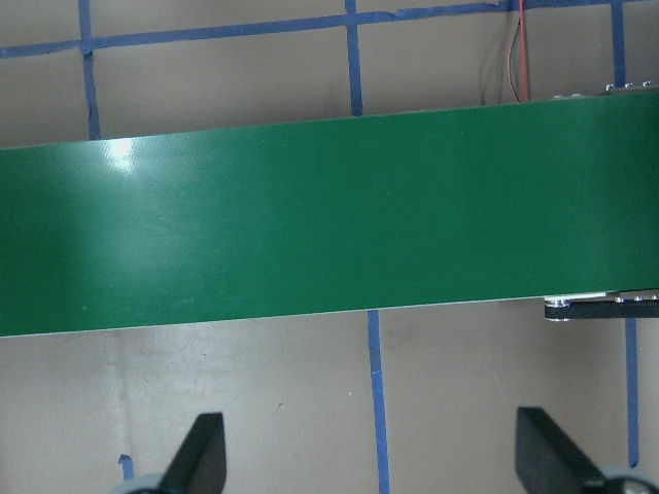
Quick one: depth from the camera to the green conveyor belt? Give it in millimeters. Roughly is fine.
363 mm
